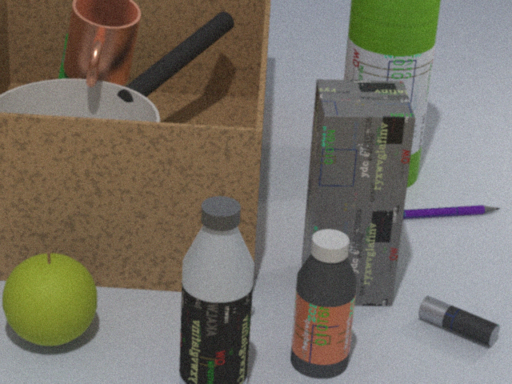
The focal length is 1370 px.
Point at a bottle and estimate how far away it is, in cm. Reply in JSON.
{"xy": [324, 308], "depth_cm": 110.9}
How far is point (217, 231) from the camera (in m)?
1.039
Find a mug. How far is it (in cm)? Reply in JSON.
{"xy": [102, 43], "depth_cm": 135.0}
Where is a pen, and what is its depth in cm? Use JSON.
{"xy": [447, 211], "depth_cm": 137.7}
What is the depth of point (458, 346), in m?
1.195
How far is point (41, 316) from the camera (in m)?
1.122
